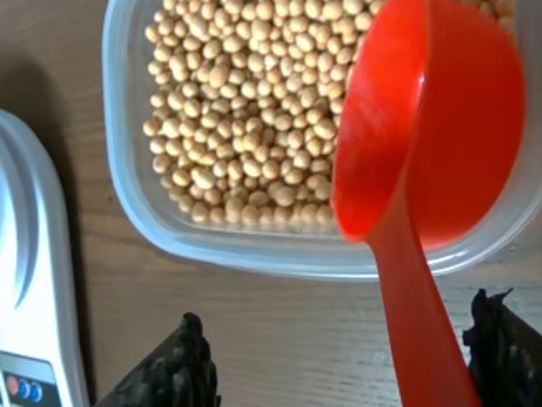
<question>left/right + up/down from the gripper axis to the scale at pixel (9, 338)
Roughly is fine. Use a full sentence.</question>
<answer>The sideways and vertical offset from the gripper's axis to the scale at pixel (9, 338) is 21 cm to the left and 17 cm down.</answer>
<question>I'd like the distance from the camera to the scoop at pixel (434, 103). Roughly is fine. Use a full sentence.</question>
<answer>The photo places the scoop at pixel (434, 103) at a depth of 12 cm.</answer>
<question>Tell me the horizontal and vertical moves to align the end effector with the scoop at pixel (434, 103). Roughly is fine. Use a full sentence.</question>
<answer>Lining up the fingers on the scoop at pixel (434, 103) means moving them 2 cm to the right and 3 cm up.</answer>
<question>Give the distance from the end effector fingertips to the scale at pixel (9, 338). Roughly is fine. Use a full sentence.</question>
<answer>The scale at pixel (9, 338) is located 33 cm from the end effector's fingertips.</answer>
